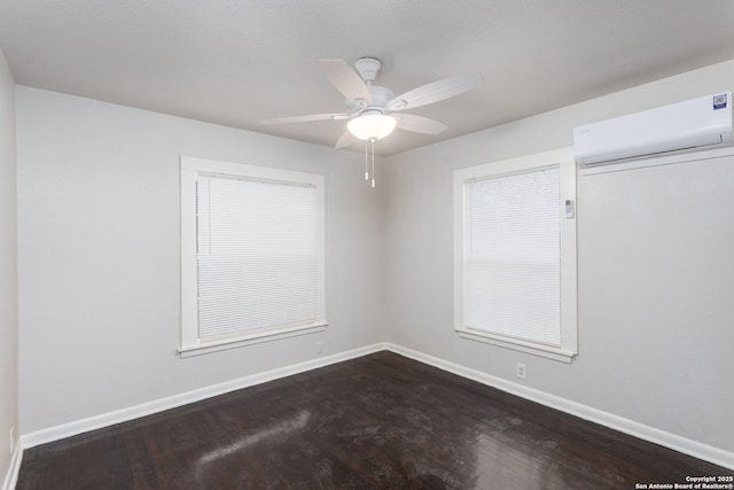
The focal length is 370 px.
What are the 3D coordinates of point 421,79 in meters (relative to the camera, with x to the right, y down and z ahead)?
(0.37, -1.11, 2.51)

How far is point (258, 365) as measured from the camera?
149 inches

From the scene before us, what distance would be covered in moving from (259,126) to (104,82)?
4.23ft

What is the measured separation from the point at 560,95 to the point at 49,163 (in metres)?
3.83

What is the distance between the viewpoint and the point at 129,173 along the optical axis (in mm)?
3043

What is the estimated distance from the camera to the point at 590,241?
9.77 feet

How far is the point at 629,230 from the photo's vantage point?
2.76 m

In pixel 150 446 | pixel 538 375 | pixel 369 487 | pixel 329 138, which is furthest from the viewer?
pixel 329 138

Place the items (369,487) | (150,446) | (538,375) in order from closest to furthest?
(369,487) < (150,446) < (538,375)

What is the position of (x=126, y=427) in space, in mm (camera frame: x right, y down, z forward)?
(-1864, 1415, 2891)

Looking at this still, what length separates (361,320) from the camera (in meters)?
4.66

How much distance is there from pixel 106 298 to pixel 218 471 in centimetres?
162

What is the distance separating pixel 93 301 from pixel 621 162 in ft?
13.6

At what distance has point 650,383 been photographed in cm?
266

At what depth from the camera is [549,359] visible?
323cm

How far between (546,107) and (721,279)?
1.72 m

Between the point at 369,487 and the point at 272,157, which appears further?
the point at 272,157

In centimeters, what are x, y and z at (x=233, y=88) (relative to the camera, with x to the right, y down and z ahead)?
(-96, -112, 268)

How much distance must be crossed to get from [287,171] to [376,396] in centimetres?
243

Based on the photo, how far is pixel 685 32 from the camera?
201 centimetres

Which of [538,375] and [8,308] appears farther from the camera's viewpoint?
[538,375]

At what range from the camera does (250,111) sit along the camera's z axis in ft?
10.3
